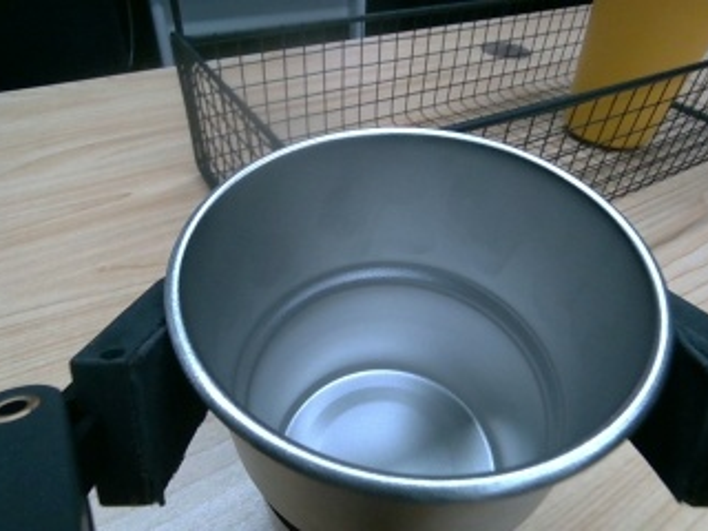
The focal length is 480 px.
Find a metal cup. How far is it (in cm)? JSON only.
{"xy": [419, 304], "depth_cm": 11.9}
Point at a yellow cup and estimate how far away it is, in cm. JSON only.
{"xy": [649, 36], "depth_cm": 27.1}
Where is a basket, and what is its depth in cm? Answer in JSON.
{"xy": [321, 78], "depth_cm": 39.6}
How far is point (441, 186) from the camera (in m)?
0.098
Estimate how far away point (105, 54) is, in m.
1.365
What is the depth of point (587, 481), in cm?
16.0
